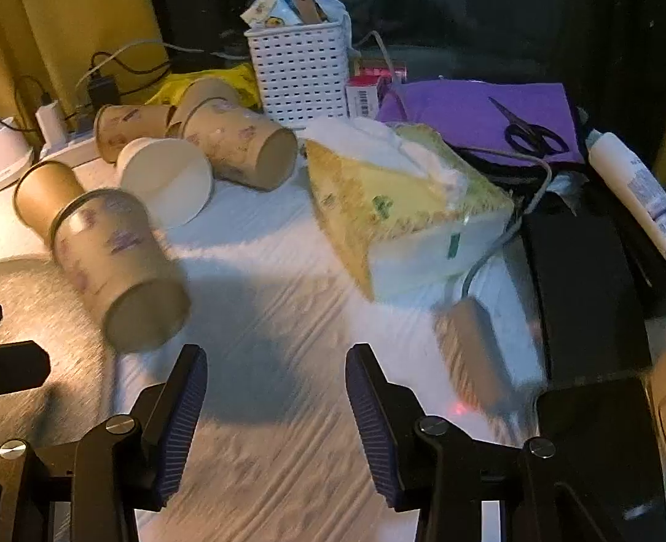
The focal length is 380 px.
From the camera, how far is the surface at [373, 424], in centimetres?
Estimated at 9.0 centimetres.
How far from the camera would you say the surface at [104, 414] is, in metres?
Roughly 0.159 metres from the viewpoint.
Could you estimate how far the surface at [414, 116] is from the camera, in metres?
Around 0.320 metres.
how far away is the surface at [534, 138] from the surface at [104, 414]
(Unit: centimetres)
Looks like 36.7 centimetres.
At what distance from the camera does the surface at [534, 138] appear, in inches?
It's about 11.0 inches away.
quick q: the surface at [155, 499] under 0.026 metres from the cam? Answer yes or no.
no
